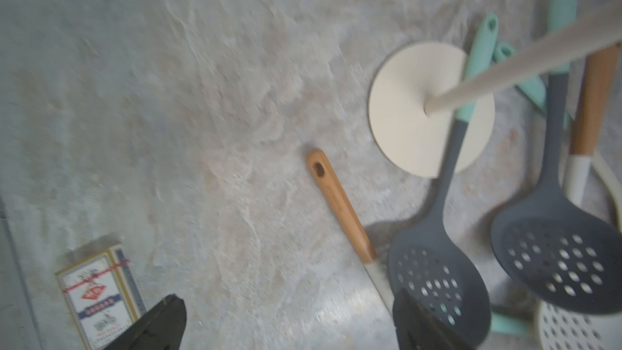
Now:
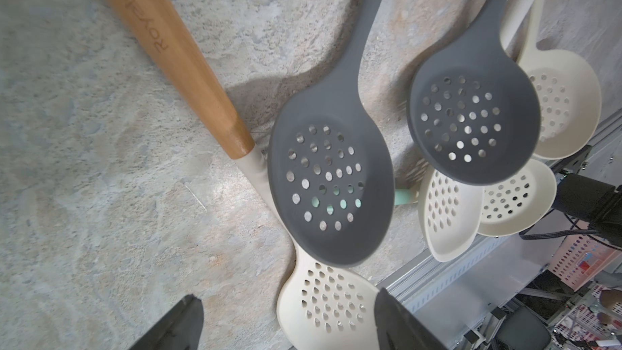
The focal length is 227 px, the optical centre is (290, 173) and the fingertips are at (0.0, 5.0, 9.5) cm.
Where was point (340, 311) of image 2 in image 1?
out of view
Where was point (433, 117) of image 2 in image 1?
[521, 252]
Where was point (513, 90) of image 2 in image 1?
[603, 236]
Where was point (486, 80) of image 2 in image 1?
[570, 227]
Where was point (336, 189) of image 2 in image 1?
[436, 294]
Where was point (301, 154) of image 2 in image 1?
[407, 267]
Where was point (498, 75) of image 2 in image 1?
[582, 224]
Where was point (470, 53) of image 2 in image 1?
[543, 205]
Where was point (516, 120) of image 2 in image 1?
[617, 261]
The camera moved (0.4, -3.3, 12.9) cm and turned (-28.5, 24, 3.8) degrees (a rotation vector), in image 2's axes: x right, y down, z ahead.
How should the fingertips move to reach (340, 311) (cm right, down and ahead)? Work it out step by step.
In image 1: out of view, so can't triangulate
Estimated depth ≈ 21.7 cm
Right of the camera ≈ 4.8 cm
Down from the camera ≈ 12.4 cm
Offset = (right, down, depth) − fingertips = (4.8, 12.4, 21.7) − (0.0, 5.0, 9.5) = (4.8, 7.4, 12.2) cm
Between the fingers? no
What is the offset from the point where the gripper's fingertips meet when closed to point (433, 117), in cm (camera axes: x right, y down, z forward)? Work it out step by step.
In image 1: (521, 252)
Lens distortion: small
Without the rotation = (521, 252) rotated by (28.5, -24, -3.8) degrees = (376, 121)
Disparity in x = 376 − 433 = -57 px
Pixels from centre = 376 − 290 = 86 px
Depth = (focal length × move right − pixels from centre × move ahead) ÷ disparity = (227 × 0.4 − 86 × 12.9) ÷ (-57) = (90.8 − 1109.4) ÷ (-57) = -1018.6 ÷ (-57) = 17.9 cm
Right of the camera ≈ 11.3 cm
Down from the camera ≈ -4.2 cm
Offset = (right, down, depth) − fingertips = (11.3, -4.2, 17.9) − (0.0, 5.0, 9.5) = (11.3, -9.2, 8.4) cm
Between the fingers? no
